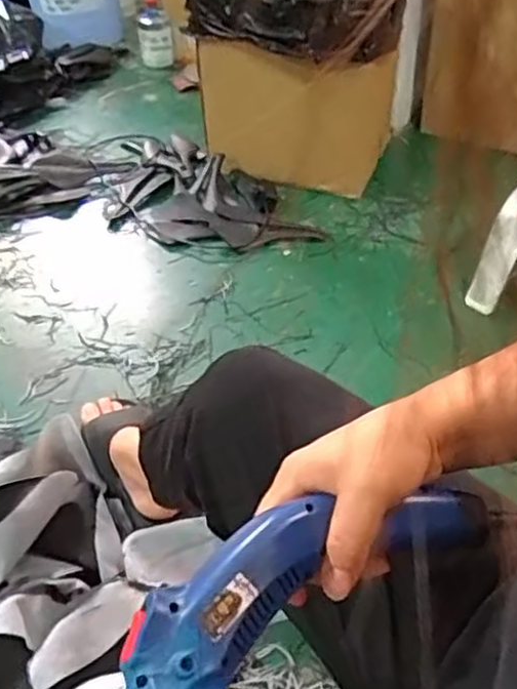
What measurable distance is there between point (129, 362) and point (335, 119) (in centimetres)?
95.6

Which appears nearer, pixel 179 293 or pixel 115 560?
pixel 115 560

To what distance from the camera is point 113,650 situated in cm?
70.3

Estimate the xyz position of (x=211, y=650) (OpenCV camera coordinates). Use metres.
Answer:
(-0.020, 0.136, 0.307)

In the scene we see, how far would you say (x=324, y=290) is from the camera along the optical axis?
1.23m

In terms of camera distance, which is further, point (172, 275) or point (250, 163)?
point (250, 163)

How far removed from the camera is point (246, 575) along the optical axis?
326 millimetres

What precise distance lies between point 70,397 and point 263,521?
0.77 metres

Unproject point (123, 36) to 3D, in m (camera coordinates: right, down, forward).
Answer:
(-0.426, -0.977, 2.163)

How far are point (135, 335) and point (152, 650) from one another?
2.904ft

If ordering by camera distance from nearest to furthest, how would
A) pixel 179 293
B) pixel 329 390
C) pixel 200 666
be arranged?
pixel 200 666
pixel 329 390
pixel 179 293

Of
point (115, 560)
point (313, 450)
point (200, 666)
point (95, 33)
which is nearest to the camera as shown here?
point (200, 666)

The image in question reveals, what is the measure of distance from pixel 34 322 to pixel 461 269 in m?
0.78

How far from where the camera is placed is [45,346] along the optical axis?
114.7cm

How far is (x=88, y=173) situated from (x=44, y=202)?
130 mm

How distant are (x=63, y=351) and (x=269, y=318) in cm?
34.7

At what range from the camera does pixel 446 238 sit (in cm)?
132.4

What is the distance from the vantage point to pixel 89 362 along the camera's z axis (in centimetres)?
112.7

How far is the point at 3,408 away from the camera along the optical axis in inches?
41.69

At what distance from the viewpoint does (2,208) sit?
55.05 inches

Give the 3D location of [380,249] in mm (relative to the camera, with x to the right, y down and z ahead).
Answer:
(238, -185, 1310)

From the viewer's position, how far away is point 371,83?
1693mm

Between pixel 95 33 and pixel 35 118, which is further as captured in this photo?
pixel 95 33
